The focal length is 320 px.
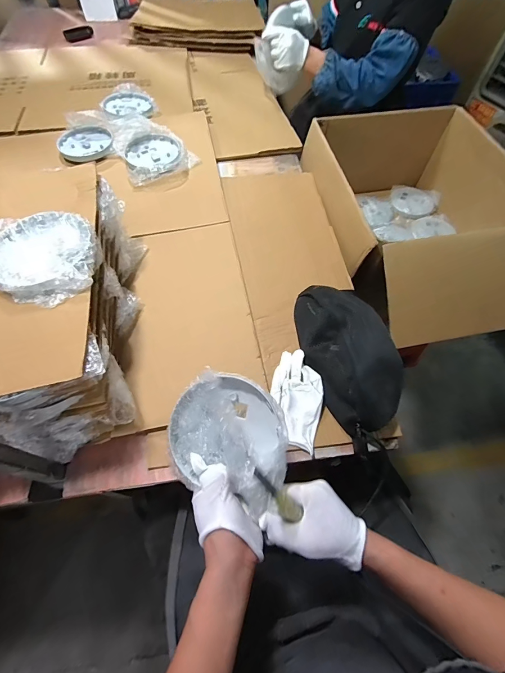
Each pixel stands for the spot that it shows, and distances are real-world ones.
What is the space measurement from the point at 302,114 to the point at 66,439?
1212 millimetres

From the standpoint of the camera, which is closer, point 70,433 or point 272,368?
point 70,433

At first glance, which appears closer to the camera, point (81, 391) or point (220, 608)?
point (220, 608)

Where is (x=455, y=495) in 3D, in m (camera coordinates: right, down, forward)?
(0.651, 0.509, 1.028)

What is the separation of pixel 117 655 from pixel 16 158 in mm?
1317

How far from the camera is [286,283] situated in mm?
683

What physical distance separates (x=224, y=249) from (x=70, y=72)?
880 mm

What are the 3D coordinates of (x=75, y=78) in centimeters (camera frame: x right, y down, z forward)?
(-54.6, -79.8, 99.1)

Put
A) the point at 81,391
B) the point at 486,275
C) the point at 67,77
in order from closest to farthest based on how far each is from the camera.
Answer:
the point at 81,391 → the point at 486,275 → the point at 67,77

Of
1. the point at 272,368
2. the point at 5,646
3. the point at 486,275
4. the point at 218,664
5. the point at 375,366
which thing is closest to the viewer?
the point at 218,664

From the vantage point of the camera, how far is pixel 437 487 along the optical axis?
1.035 metres

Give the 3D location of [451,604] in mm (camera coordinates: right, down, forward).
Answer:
(207, 279, 334)

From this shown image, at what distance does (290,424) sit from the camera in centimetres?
50.5

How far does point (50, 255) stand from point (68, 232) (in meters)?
0.046

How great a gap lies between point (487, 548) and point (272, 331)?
998 millimetres

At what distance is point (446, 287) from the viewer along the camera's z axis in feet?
2.312

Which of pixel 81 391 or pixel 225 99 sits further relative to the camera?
pixel 225 99

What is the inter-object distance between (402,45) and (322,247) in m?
0.554

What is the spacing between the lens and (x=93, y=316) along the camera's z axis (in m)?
0.412

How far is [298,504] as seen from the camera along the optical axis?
1.211 feet

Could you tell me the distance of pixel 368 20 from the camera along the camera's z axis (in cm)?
83.0

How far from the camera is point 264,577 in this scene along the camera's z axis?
1.495 ft

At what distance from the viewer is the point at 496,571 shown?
0.933m
